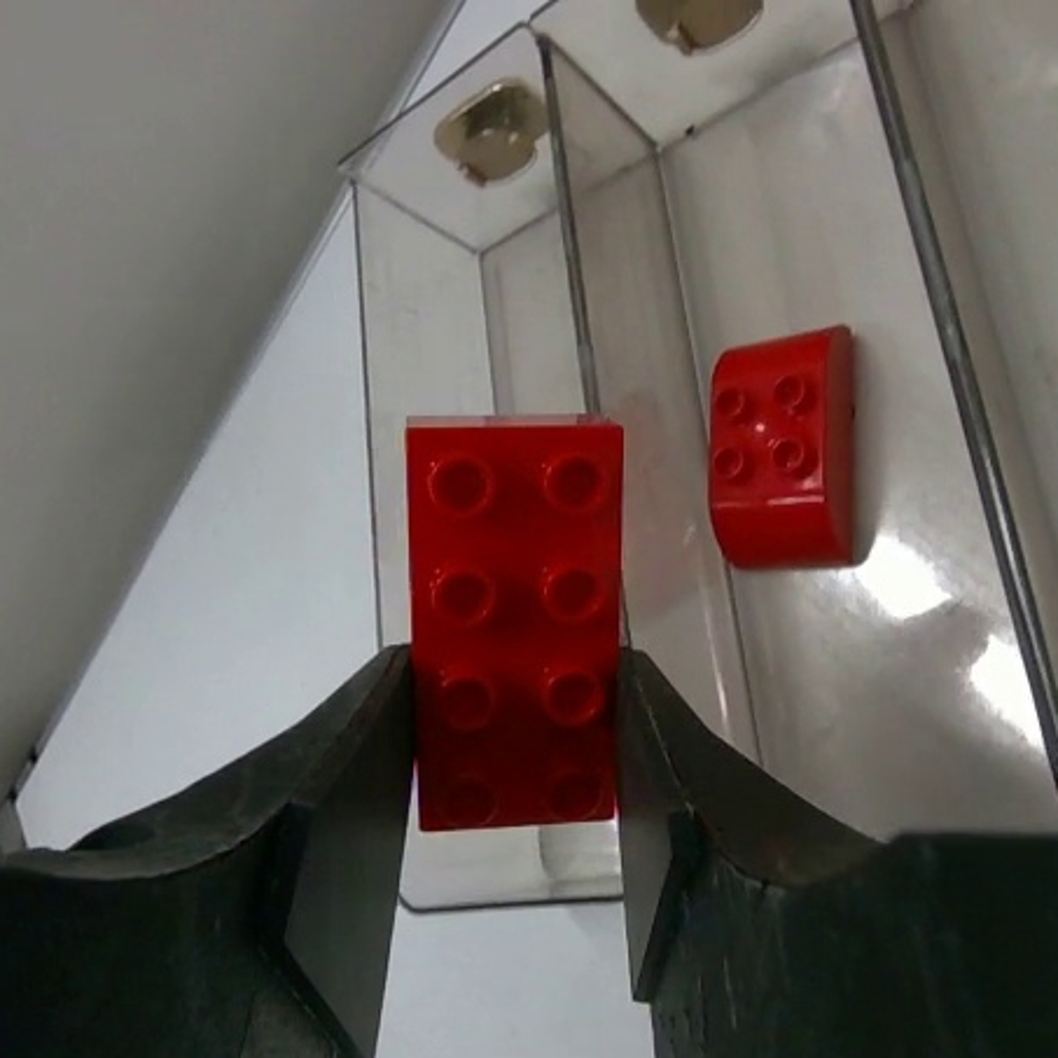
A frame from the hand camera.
Input: Measuring each object's horizontal distance from the right edge of the image, which is farther, the red two-by-four brick at x=514, y=596 or the rounded red brick at x=790, y=451?
A. the rounded red brick
B. the red two-by-four brick
Output: B
Input: Would nudging the rounded red brick at x=790, y=451 leftward in the camera's view give it more room from the red two-by-four brick at x=514, y=596?
A. yes
B. no
Output: B
Input: If the rounded red brick at x=790, y=451 were picked up and set down right beside the red two-by-four brick at x=514, y=596, would it have moved mostly toward the camera or away from the camera?
A. away from the camera
B. toward the camera
Output: B
